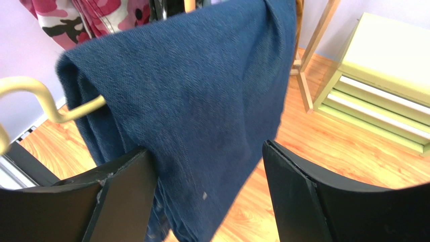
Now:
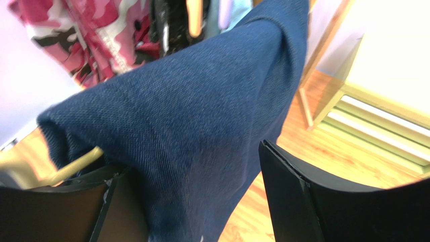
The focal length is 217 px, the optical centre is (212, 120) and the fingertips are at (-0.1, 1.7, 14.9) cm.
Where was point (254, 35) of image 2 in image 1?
[234, 5]
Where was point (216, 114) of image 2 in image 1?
[201, 67]
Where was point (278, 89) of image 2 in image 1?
[268, 59]
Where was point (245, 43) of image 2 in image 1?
[226, 11]
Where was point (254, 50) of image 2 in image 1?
[234, 17]
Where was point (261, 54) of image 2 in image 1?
[243, 21]
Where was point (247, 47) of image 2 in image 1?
[227, 14]
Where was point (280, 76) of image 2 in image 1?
[268, 47]
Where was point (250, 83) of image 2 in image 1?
[233, 45]
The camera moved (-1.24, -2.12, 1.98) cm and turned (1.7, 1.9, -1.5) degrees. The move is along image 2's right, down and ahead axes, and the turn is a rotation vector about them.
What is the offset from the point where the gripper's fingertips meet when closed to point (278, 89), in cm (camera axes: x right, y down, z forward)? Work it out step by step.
In image 1: (268, 59)
Lens distortion: small
Corrected for the turn = (268, 59) rotated by (-1.7, -1.9, 1.5) degrees = (261, 68)
Shift in y = 68 - 89 = -21 px
Pixels from centre = 68 - 120 = -52 px
Depth = (focal length × move down - pixels from centre × move ahead) / shift = (217 × (-2.12) - (-52) × 1.98) / (-21) = (-460.04 - (-102.96)) / (-21) = -357.08 / (-21) = 17.0 cm
Right of the camera = (x - centre x) × depth / focal length = (278 - 212) × 17.0 / 217 = 5.2 cm
Down from the camera = (y - centre y) × depth / focal length = (89 - 120) × 17.0 / 217 = -2.4 cm
Offset = (right, down, depth) - fingertips = (5.2, -2.4, 17.0) - (-0.1, 1.7, 14.9) = (5.3, -4.1, 2.1) cm
If I closed now, would that point be between the fingertips? no
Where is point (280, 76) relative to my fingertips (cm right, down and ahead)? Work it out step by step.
In image 1: (268, 47)
Lens distortion: small
Corrected for the turn = (268, 47) rotated by (-1.7, -1.9, 1.5) degrees = (262, 56)
Shift in y = 56 - 76 = -20 px
Pixels from centre = 56 - 120 = -64 px
Depth = (focal length × move down - pixels from centre × move ahead) / shift = (217 × (-2.12) - (-64) × 1.98) / (-20) = (-460.04 - (-126.72)) / (-20) = -333.32 / (-20) = 16.7 cm
Right of the camera = (x - centre x) × depth / focal length = (280 - 212) × 16.7 / 217 = 5.2 cm
Down from the camera = (y - centre y) × depth / focal length = (76 - 120) × 16.7 / 217 = -3.4 cm
Offset = (right, down, depth) - fingertips = (5.2, -3.4, 16.7) - (-0.1, 1.7, 14.9) = (5.3, -5.1, 1.8) cm
If I closed now, would that point be between the fingertips? no
